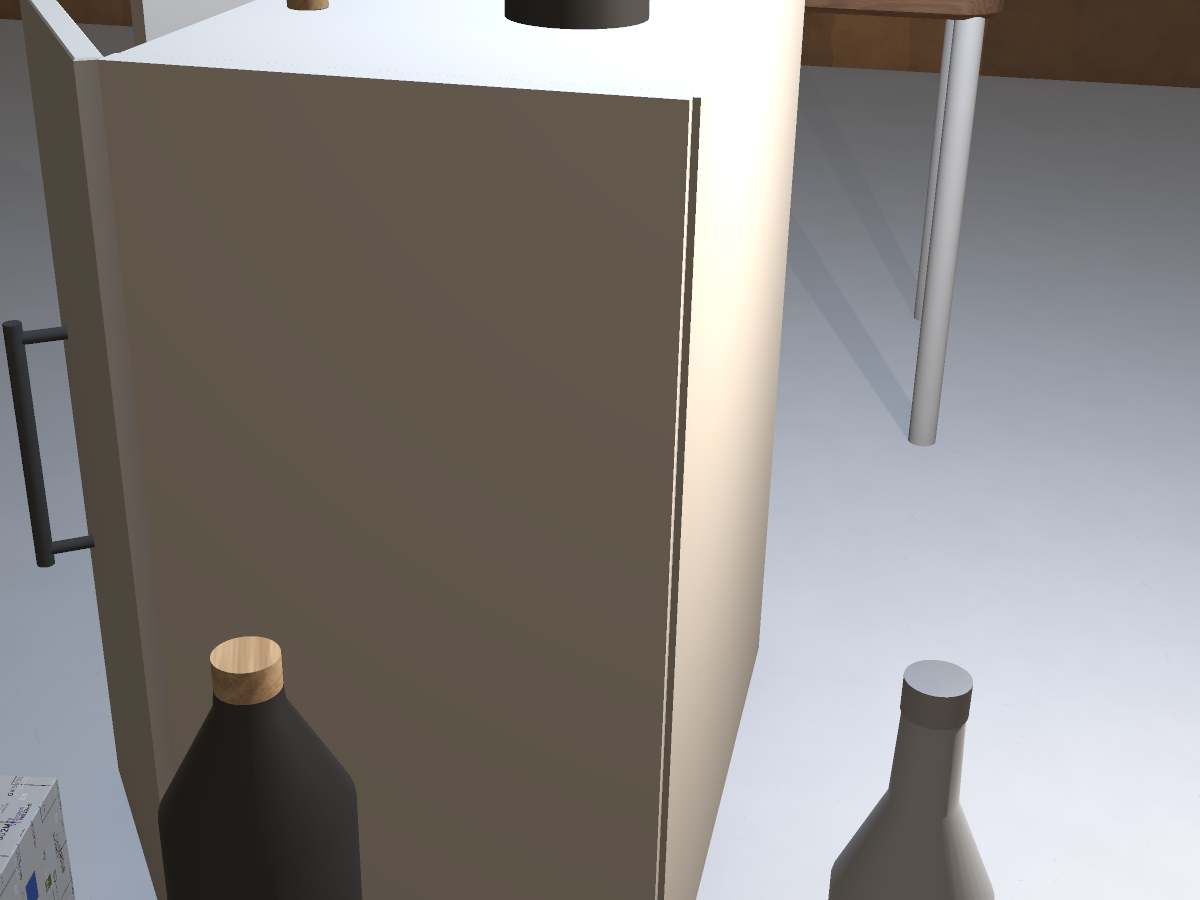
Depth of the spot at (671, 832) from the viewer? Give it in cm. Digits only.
85.2

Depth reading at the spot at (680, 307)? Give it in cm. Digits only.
70.5

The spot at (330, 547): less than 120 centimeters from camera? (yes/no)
yes

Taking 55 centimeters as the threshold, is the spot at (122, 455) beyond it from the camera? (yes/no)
yes

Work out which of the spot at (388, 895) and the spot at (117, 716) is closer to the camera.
spot at (388, 895)

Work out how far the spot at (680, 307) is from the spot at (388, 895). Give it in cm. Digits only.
38.6

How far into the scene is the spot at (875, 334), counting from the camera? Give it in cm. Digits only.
195.0

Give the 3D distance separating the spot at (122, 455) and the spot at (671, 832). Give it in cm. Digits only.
34.5

